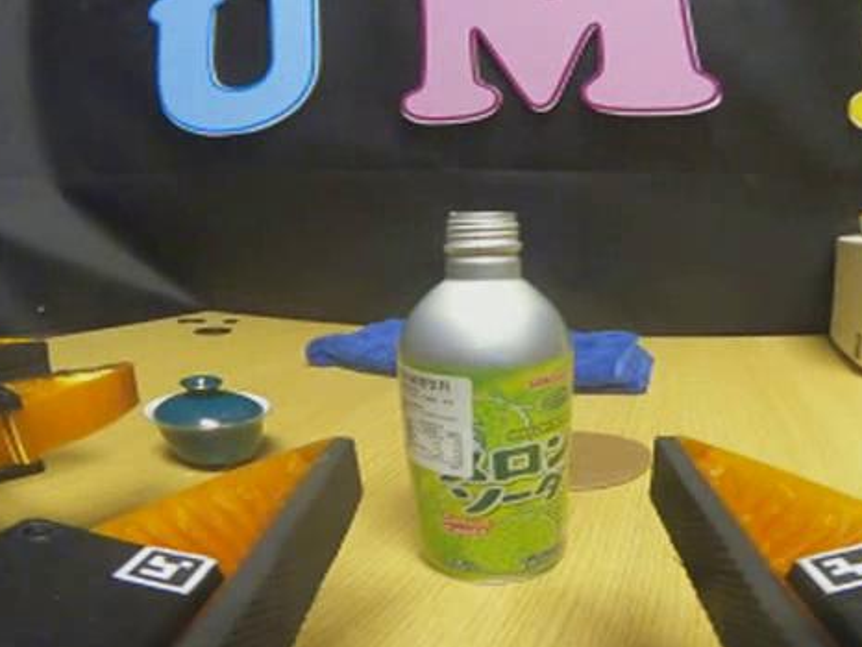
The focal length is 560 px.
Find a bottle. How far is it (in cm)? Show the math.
Position in the image: (481, 350)
Opposite edges: (402, 396), (570, 396)
Span in pixels = 570 - 402 = 168 px
Physical span ≈ 6.1 cm
Distance = focal length * physical span / span in pixels = 560 * 6.1 / 168 = 20.3 cm
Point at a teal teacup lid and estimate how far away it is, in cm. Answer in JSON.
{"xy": [195, 409], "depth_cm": 30.6}
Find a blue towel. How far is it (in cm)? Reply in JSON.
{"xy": [615, 363], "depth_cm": 51.4}
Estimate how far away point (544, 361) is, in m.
0.193
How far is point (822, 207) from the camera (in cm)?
60.2
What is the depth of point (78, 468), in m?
0.271
